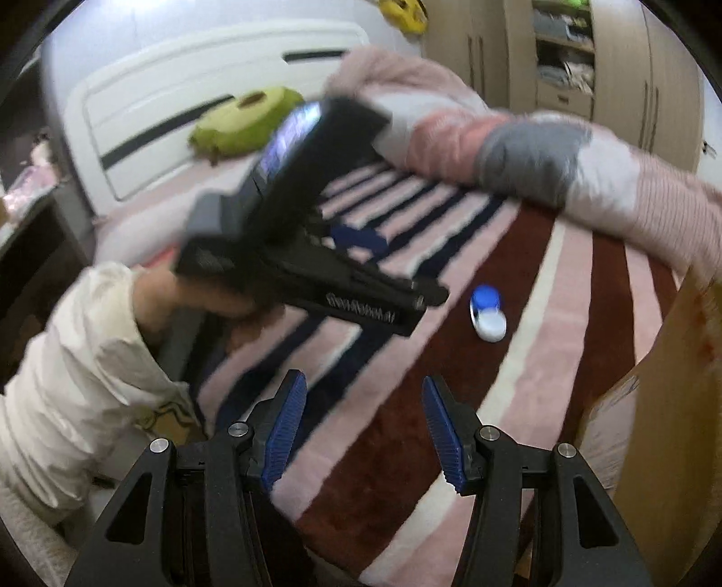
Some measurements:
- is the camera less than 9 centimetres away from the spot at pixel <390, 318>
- no
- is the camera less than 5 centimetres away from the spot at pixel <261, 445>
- no
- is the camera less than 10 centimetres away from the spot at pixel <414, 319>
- no
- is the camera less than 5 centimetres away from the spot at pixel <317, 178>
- no
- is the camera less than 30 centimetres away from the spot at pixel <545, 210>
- no
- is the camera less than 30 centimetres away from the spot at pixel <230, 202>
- yes
